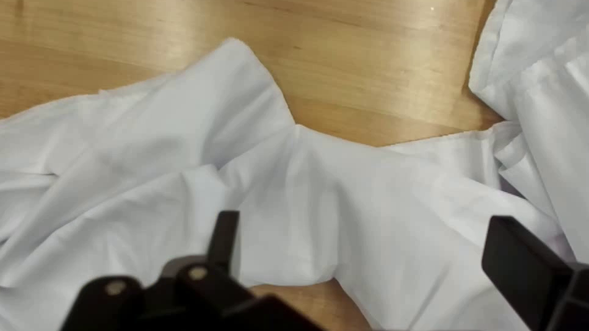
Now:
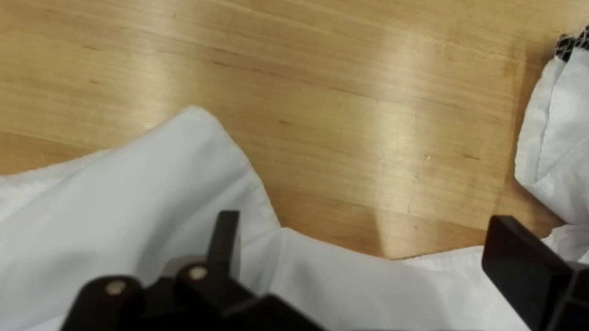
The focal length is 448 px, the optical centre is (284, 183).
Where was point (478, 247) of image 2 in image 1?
[437, 138]
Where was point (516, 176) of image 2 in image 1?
[469, 85]
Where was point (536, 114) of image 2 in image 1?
[489, 36]
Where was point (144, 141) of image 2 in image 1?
[200, 65]
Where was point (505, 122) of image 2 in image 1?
[465, 43]
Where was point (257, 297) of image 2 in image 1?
on the gripper
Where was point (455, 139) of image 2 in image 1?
[425, 57]
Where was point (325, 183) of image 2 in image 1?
[327, 92]
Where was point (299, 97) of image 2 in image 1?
[309, 27]
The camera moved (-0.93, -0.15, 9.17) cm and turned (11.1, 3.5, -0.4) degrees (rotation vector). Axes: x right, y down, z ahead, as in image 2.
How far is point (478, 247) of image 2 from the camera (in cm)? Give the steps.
Same point in image 1: (437, 138)
Lens distortion: small
Corrected for the turn = (437, 138) rotated by (-11.1, -3.5, 0.4) degrees = (407, 226)
Parallax in x = 407 - 478 = -71 px
Pixels from centre = 407 - 284 = 123 px
Depth = (focal length * move right - pixels from centre * move ahead) / parallax = (448 * (-0.93) - 123 * 9.17) / (-71) = (-416.64 - 1127.91) / (-71) = -1544.55 / (-71) = 21.8 cm
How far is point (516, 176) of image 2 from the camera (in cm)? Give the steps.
Same point in image 1: (469, 85)
Lens distortion: small
Corrected for the turn = (469, 85) rotated by (-11.1, -3.5, 0.4) degrees = (434, 176)
Parallax in x = 434 - 516 = -82 px
Pixels from centre = 434 - 284 = 150 px
Depth = (focal length * move right - pixels from centre * move ahead) / parallax = (448 * (-0.93) - 150 * 9.17) / (-82) = (-416.64 - 1375.5) / (-82) = -1792.14 / (-82) = 21.9 cm
